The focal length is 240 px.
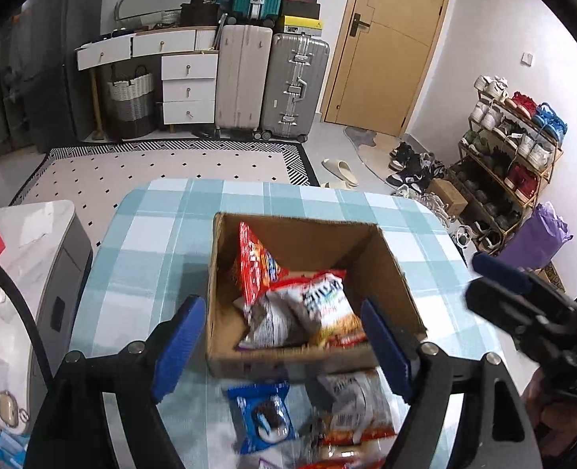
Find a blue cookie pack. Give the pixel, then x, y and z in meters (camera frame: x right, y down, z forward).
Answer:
[265, 417], at (-0.026, 0.210, 0.222)

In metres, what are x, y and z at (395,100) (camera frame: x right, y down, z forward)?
(1.411, -1.749, 2.631)

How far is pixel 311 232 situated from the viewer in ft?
1.07

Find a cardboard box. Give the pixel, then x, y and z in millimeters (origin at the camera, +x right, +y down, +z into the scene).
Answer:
(374, 270), at (122, 51, 330)

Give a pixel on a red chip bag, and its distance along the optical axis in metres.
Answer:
[253,270], 0.304 metres

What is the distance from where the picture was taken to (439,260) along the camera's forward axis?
0.51m

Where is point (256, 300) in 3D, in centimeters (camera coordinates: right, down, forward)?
(-4.0, 8.3, 29.7)

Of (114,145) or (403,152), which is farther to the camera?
(403,152)

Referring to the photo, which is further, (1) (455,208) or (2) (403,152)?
(2) (403,152)

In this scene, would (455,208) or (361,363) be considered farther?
(455,208)

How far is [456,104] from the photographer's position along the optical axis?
2.06m

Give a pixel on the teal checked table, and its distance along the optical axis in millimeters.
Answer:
[152, 242], 384 millimeters

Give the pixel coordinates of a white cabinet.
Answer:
[33, 242]

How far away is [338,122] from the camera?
2.78 meters

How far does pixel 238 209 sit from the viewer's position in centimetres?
48.6

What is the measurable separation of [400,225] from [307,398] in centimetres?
46.6

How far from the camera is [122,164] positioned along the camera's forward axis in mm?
1364

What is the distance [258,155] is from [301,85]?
2.109 feet

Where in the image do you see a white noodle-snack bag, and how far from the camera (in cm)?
(326, 302), 28.7 cm

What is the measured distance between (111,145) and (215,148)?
3.042ft

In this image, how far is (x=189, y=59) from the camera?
1.26 m

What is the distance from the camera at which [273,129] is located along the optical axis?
1.84 m

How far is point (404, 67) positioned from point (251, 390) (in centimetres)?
339.4
